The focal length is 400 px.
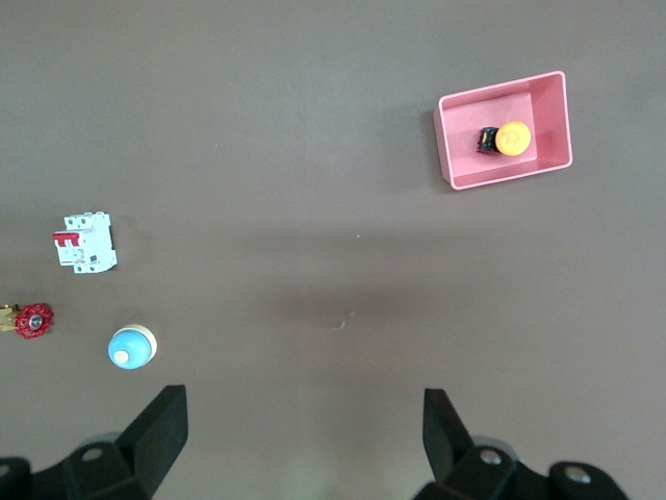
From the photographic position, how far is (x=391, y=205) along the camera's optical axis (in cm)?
55.7

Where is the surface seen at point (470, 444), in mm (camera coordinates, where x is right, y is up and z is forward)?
(39, -56, 115)

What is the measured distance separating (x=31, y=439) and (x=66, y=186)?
0.420 m

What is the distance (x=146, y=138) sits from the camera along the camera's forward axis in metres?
0.545

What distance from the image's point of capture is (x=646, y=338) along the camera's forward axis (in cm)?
58.7

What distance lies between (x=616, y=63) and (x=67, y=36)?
2.335ft

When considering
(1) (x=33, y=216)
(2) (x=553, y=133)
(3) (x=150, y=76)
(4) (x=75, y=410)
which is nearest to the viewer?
(2) (x=553, y=133)

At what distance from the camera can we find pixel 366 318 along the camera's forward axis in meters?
0.591

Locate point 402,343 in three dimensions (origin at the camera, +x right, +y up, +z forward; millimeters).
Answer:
(99, -136, 598)

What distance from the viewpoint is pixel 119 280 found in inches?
23.14

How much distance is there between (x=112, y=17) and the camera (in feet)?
1.687

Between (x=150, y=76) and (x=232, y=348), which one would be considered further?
(x=232, y=348)

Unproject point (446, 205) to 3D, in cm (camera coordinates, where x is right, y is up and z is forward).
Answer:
(15.3, 6.3, 55.5)

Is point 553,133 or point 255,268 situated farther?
point 255,268

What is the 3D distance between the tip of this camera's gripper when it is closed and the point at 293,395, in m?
0.487

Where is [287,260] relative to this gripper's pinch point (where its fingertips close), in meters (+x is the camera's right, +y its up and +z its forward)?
(-0.057, 0.047, 0.412)

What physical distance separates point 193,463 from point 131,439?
0.634 metres

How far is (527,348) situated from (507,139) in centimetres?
31.7

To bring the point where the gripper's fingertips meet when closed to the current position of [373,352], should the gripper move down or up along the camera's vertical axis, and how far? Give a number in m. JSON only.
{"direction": "down", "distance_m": 0.091}

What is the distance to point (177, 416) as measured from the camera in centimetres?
14.2

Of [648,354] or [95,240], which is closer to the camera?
[95,240]

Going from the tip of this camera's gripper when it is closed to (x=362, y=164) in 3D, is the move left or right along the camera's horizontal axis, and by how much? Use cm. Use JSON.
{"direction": "right", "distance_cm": 4.7}

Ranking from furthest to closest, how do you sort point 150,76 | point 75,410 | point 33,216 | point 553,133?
point 75,410 → point 33,216 → point 150,76 → point 553,133

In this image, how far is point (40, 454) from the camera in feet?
2.146

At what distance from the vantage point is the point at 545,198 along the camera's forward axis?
54.9cm

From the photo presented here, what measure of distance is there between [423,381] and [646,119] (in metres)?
0.471

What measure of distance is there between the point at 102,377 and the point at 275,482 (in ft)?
1.058
